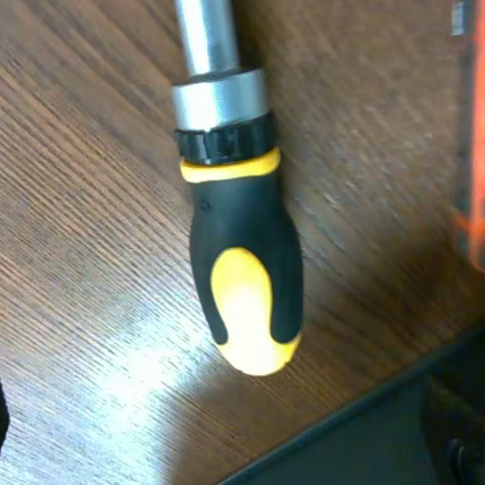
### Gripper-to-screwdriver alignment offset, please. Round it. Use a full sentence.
To point right at the screwdriver, I need to shift 1 cm right and 2 cm up.

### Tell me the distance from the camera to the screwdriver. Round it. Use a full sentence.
By my estimate, the screwdriver is 11 cm from the camera.

